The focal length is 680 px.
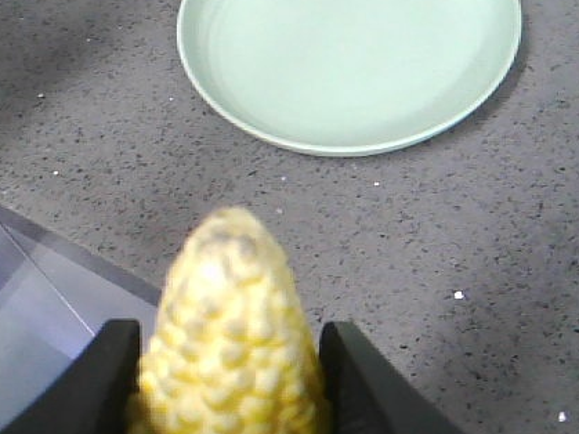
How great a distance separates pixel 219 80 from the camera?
39.9 centimetres

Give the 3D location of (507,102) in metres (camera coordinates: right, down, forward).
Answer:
(0.123, -0.065, 0.398)

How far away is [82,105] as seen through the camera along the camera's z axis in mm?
411

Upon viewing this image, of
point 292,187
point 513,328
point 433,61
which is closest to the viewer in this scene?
point 513,328

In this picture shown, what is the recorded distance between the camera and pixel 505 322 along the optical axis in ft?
1.11

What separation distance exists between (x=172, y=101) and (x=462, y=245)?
0.19 meters

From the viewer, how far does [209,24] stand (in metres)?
0.42

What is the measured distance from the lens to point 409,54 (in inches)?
16.20

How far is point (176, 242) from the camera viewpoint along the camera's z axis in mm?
363

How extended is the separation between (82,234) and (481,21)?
265 millimetres

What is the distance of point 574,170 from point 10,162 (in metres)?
0.32

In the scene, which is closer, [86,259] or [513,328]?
[513,328]

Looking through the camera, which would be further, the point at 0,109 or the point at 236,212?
the point at 0,109

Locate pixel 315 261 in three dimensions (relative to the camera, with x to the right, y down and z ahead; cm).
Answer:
(1.3, 2.3, 35.5)

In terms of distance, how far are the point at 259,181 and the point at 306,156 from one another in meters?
0.03

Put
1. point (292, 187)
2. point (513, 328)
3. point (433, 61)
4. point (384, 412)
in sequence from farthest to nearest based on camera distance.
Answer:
point (433, 61) → point (292, 187) → point (513, 328) → point (384, 412)

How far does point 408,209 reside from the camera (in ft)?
1.21

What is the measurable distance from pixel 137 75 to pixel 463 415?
270mm

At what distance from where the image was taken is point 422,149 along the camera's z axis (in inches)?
15.16

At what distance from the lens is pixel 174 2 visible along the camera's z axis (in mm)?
450

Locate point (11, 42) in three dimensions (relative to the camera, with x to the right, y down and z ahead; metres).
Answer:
(-0.185, -0.117, 0.439)

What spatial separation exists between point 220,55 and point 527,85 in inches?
7.09
